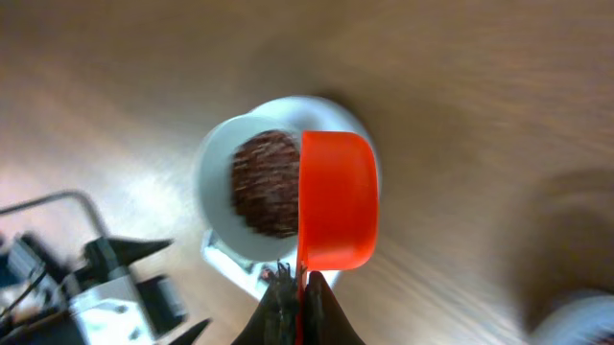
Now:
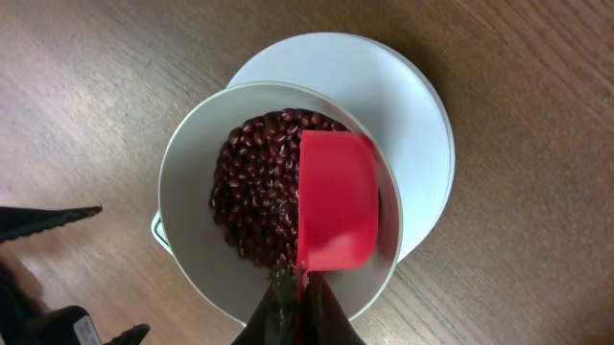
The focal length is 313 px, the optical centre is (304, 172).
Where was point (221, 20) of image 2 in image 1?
[224, 107]
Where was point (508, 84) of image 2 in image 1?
[395, 99]
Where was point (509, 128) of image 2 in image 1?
[406, 125]
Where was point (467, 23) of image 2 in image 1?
[360, 71]
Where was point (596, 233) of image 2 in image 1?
[483, 178]
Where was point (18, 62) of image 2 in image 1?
[113, 165]
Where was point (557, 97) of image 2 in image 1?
[426, 98]
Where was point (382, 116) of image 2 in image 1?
hidden
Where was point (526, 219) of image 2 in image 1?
[437, 181]
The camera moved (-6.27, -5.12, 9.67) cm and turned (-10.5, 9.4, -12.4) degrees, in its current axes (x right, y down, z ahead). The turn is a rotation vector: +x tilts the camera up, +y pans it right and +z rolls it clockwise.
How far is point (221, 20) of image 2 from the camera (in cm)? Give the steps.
Same point in image 1: (224, 107)
Lens distortion: small
Corrected for the turn = (224, 107) rotated by (10.5, -9.4, 12.4) degrees = (184, 15)
Disparity in x = 184 - 221 = -37 px
Pixels from centre = 184 - 304 = -120 px
Depth = (focal length × move right - pixels from centre × move ahead) / disparity = (313 × (-6.27) - (-120) × 9.67) / (-37) = (-1962.51 - (-1160.4)) / (-37) = -802.11 / (-37) = 21.7 cm
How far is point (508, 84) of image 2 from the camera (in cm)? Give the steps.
Same point in image 1: (395, 99)
Lens distortion: small
Corrected for the turn = (395, 99) rotated by (10.5, -9.4, 12.4) degrees = (365, 56)
Disparity in x = 365 - 508 = -143 px
Pixels from centre = 365 - 304 = 61 px
Depth = (focal length × move right - pixels from centre × move ahead) / disparity = (313 × (-6.27) - 61 × 9.67) / (-143) = (-1962.51 - 589.87) / (-143) = -2552.38 / (-143) = 17.8 cm
